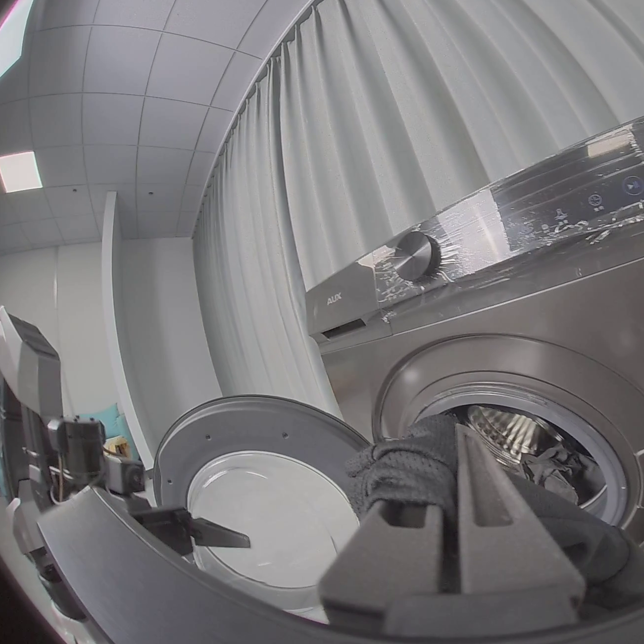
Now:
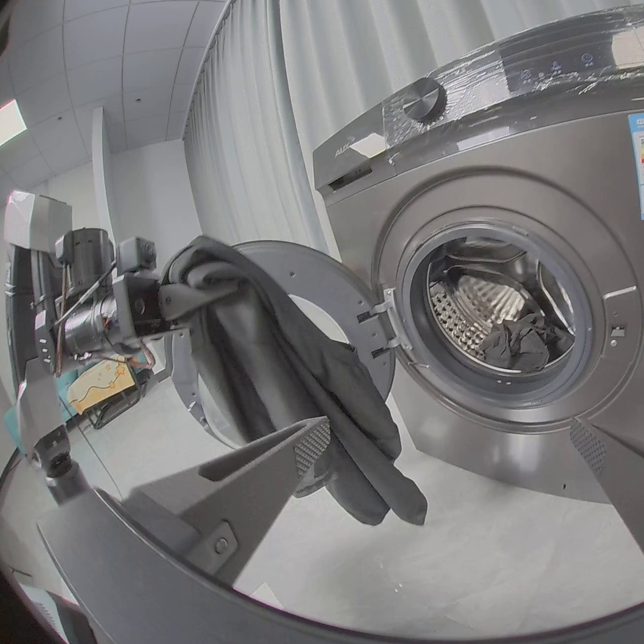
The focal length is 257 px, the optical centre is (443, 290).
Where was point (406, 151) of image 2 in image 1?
[400, 311]
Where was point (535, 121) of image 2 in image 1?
[542, 280]
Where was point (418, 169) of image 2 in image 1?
[415, 331]
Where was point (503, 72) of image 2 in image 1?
[501, 223]
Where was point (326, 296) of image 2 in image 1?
[324, 458]
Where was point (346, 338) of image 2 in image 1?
[349, 499]
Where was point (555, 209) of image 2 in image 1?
[573, 373]
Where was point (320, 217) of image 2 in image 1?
hidden
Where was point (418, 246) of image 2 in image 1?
[421, 408]
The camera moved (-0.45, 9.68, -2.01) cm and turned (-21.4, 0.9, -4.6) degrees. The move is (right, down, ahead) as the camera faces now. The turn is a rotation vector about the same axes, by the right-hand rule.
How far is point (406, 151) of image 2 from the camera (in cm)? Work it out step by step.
Same point in image 1: (400, 311)
Lens distortion: too large to triangulate
Estimated depth ≈ 33.3 cm
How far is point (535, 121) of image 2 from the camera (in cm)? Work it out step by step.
Same point in image 1: (542, 280)
Lens distortion: too large to triangulate
Estimated depth ≈ 24.0 cm
